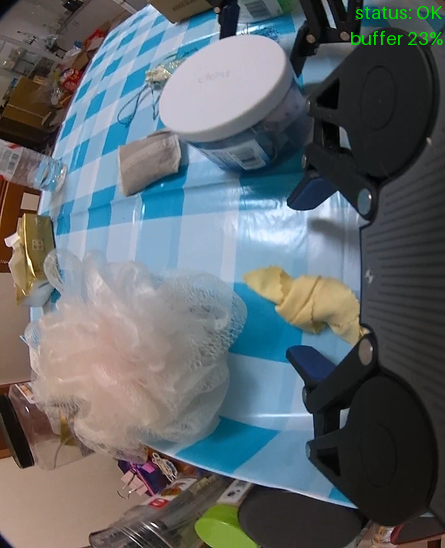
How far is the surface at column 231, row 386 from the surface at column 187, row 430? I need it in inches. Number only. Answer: 2.3
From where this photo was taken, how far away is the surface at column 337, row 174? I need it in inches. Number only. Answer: 2.7
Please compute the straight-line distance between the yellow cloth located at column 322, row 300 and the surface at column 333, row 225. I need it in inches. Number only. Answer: 2.3
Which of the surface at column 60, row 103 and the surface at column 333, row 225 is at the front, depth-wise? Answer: surface at column 333, row 225
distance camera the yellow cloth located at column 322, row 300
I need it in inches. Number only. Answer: 5.2
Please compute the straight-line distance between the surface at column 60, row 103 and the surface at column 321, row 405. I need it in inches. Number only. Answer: 151.1
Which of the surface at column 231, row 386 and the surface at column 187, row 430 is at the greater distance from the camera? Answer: surface at column 231, row 386
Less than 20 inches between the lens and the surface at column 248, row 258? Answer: Yes
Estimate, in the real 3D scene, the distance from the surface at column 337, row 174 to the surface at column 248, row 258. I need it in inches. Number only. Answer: 4.9
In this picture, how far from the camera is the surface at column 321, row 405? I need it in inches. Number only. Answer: 3.0
